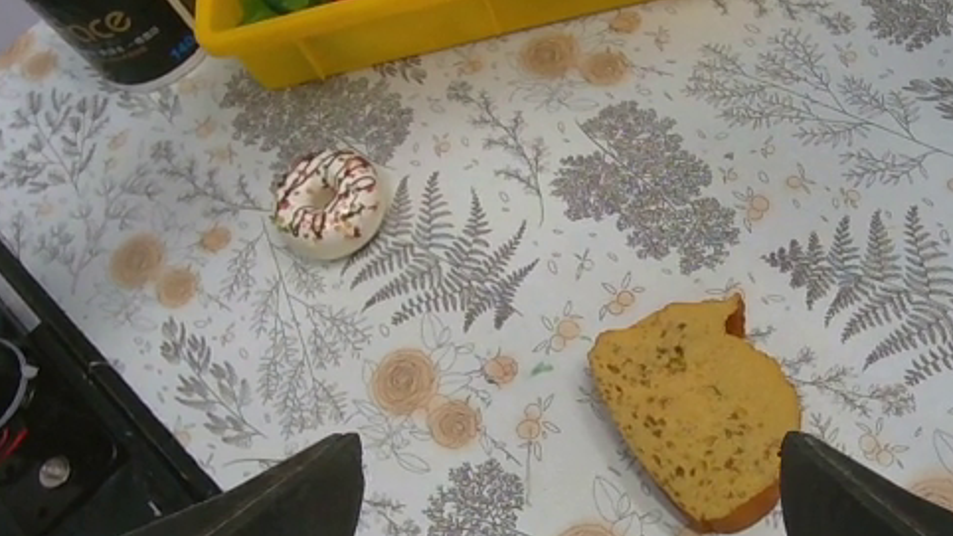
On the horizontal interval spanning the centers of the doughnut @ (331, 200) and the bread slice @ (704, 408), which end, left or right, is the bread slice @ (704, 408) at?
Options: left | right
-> right
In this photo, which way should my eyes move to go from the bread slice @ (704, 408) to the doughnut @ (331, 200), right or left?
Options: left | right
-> left
